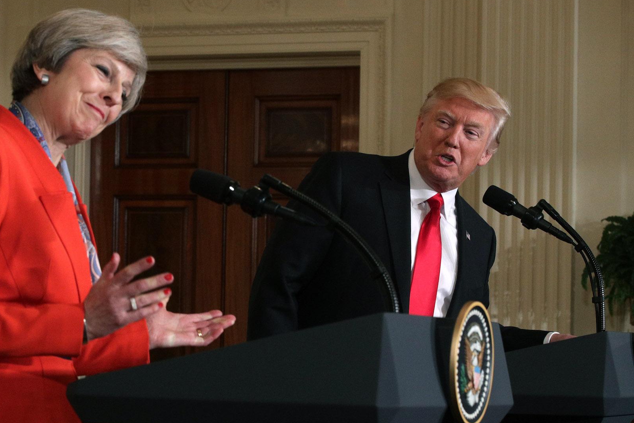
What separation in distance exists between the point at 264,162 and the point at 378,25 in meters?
1.01

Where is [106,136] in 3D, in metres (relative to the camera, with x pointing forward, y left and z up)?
(10.40, 1.21, 0.43)

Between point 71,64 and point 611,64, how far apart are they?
6.36 metres

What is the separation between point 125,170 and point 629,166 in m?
2.96

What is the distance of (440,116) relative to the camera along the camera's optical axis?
505 cm

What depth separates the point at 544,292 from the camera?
885cm

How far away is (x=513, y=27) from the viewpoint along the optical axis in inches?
362

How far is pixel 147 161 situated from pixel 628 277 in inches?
128

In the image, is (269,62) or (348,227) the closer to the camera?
(348,227)

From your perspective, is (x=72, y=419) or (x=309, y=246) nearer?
(x=72, y=419)

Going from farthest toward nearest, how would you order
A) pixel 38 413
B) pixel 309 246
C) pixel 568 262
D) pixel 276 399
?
pixel 568 262
pixel 309 246
pixel 38 413
pixel 276 399

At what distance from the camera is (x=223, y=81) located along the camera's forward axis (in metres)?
10.2

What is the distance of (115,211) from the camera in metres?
10.3

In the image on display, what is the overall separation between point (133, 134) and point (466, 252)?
580 centimetres

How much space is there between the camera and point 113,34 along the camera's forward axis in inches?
123

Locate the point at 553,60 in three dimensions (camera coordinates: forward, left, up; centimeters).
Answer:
(910, -119, 76)

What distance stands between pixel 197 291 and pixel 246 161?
771mm

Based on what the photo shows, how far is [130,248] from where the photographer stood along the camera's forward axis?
10.3 meters

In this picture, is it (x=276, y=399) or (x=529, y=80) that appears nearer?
(x=276, y=399)

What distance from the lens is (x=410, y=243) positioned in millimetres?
4584

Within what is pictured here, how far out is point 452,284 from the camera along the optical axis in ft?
15.5

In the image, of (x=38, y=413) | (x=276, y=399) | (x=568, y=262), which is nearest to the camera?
(x=276, y=399)

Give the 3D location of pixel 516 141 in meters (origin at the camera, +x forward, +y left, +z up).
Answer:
(9.06, -1.00, 0.35)
